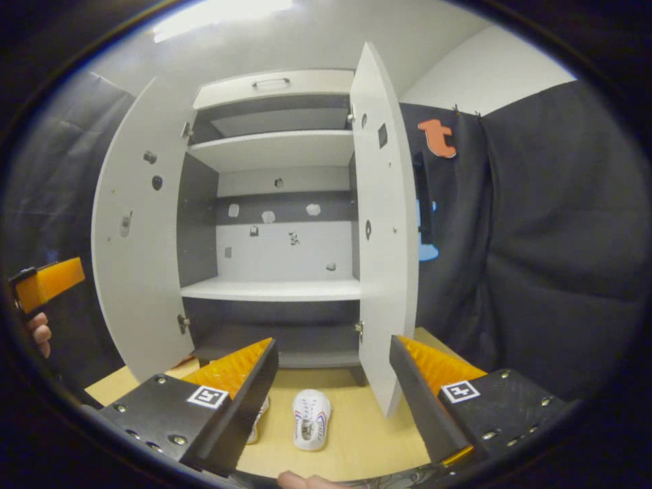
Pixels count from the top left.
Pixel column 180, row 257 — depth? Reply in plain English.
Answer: Estimated at 510 millimetres.
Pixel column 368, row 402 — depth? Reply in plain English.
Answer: Estimated at 395 millimetres.
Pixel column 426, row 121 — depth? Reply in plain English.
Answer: Estimated at 935 millimetres.
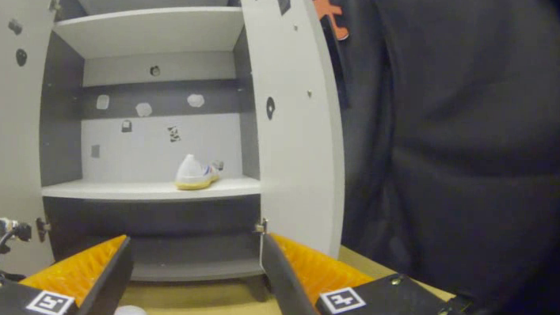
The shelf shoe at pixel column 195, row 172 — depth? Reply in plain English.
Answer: Estimated at 459 millimetres.
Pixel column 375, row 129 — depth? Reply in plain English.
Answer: Estimated at 1128 millimetres.
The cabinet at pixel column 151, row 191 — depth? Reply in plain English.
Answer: Estimated at 422 millimetres.
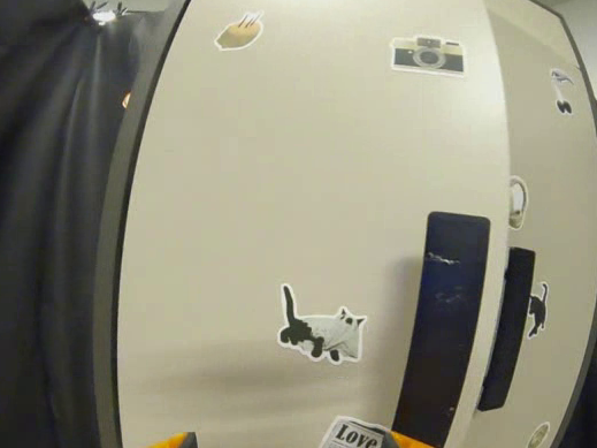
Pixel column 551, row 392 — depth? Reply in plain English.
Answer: Estimated at 321 millimetres.
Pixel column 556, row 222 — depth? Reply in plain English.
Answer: Estimated at 333 millimetres.
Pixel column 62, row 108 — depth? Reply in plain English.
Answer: Estimated at 774 millimetres.
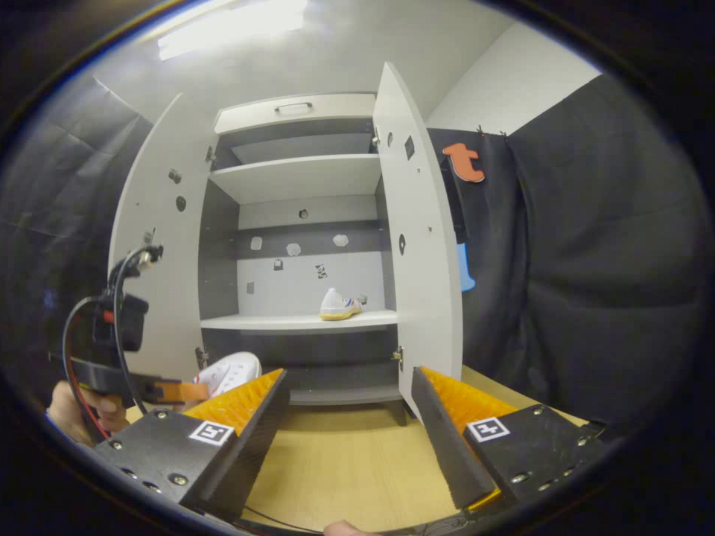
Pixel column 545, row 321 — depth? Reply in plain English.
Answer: Estimated at 835 millimetres.
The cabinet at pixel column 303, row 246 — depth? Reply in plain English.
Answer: Estimated at 818 millimetres.
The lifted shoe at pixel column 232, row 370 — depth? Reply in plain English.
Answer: Estimated at 294 millimetres.
